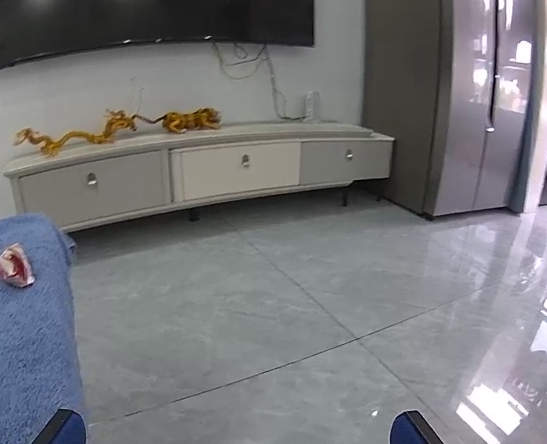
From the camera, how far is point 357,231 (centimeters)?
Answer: 170.0
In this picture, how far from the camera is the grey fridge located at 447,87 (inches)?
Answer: 64.4
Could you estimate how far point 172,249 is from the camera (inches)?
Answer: 57.3
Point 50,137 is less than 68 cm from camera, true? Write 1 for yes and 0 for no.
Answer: 0
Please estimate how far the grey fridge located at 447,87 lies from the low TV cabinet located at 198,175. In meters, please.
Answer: 1.230
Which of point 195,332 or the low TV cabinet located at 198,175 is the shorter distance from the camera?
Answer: point 195,332
